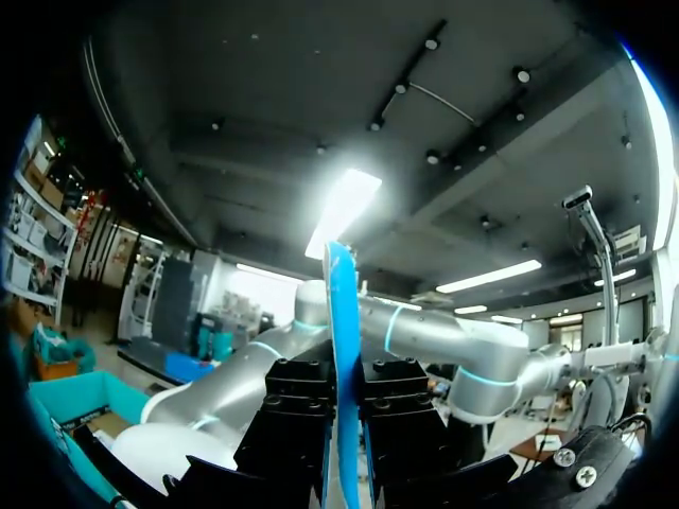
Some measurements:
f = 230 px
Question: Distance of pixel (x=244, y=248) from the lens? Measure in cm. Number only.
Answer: 434

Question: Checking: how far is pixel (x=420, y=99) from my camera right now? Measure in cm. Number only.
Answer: 139

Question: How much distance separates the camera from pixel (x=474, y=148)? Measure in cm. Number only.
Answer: 157

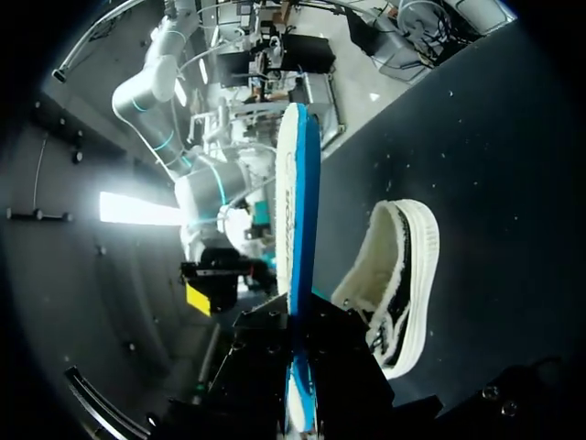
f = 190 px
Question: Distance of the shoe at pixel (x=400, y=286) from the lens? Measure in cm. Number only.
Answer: 16

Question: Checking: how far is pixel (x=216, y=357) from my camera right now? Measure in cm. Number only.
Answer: 344

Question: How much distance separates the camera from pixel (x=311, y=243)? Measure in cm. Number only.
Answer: 8

